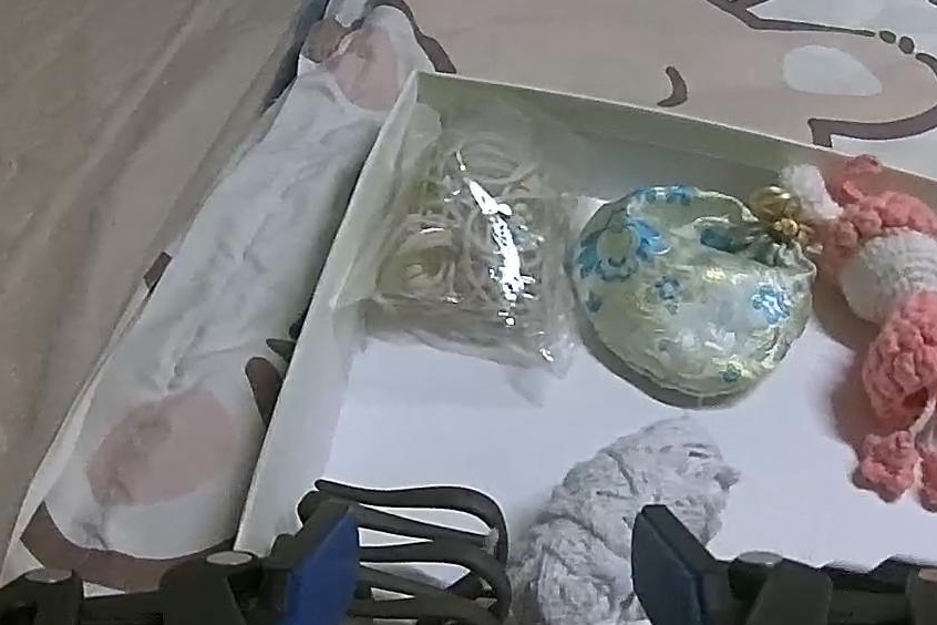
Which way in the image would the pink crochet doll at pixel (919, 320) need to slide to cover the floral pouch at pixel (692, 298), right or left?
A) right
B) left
B
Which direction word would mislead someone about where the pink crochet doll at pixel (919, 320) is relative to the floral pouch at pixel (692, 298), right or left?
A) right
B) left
B
